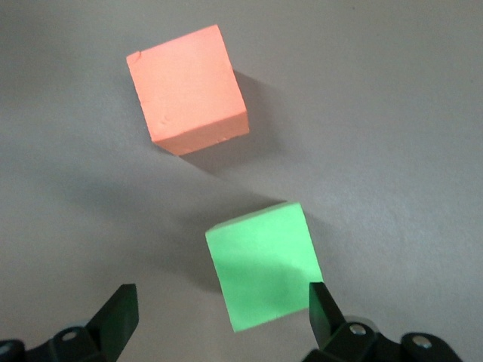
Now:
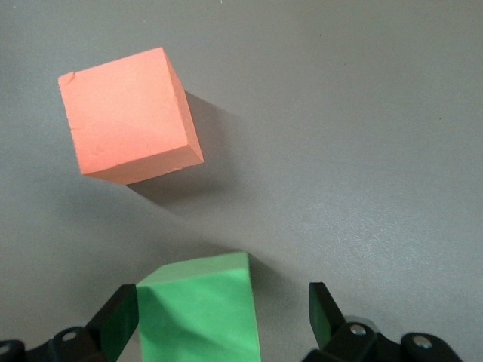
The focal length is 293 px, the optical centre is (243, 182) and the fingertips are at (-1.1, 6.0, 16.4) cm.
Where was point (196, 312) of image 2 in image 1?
[261, 246]
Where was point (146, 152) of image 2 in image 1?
[208, 120]
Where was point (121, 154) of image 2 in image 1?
[187, 123]
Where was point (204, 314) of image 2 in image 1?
[270, 247]
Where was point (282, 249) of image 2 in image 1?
[324, 208]
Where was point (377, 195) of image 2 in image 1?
[411, 156]
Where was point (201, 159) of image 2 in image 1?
[247, 129]
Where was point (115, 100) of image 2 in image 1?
[178, 75]
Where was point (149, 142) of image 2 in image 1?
[211, 110]
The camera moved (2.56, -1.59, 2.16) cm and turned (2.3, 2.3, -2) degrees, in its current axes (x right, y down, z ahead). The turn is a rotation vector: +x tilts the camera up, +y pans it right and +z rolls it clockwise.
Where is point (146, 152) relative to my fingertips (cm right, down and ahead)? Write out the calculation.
Match in image 1: (208, 120)
Lens distortion: small
Without the rotation = (208, 120) rotated by (-2.3, -2.3, 2) degrees = (198, 131)
Parallax in x = 198 - 146 = 52 px
Pixels from centre = 198 - 243 = -45 px
Depth = (focal length * move right - pixels from centre * move ahead) / parallax = (293 * 2.56 - (-45) * 2.16) / 52 = (750.08 - (-97.2)) / 52 = 847.28 / 52 = 16.3 cm
Right of the camera = (x - centre x) * depth / focal length = (146 - 243) * 16.3 / 293 = -5.4 cm
Down from the camera = (y - centre y) * depth / focal length = (152 - 182) * 16.3 / 293 = -1.7 cm
From the fingertips = (right, down, depth) - fingertips = (-5.4, -1.7, 16.3) - (-1.1, 6.0, 16.4) = (-4.3, -7.7, -0.1) cm
Between the fingers? no
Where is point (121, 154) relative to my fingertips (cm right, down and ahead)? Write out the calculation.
Match in image 1: (187, 123)
Lens distortion: small
Without the rotation = (187, 123) rotated by (-2.3, -2.3, 2) degrees = (177, 133)
Parallax in x = 177 - 121 = 56 px
Pixels from centre = 177 - 243 = -66 px
Depth = (focal length * move right - pixels from centre * move ahead) / parallax = (293 * 2.56 - (-66) * 2.16) / 56 = (750.08 - (-142.56)) / 56 = 892.64 / 56 = 15.9 cm
Right of the camera = (x - centre x) * depth / focal length = (121 - 243) * 15.9 / 293 = -6.6 cm
Down from the camera = (y - centre y) * depth / focal length = (154 - 182) * 15.9 / 293 = -1.5 cm
From the fingertips = (right, down, depth) - fingertips = (-6.6, -1.5, 15.9) - (-1.1, 6.0, 16.4) = (-5.5, -7.5, -0.5) cm
Between the fingers? no
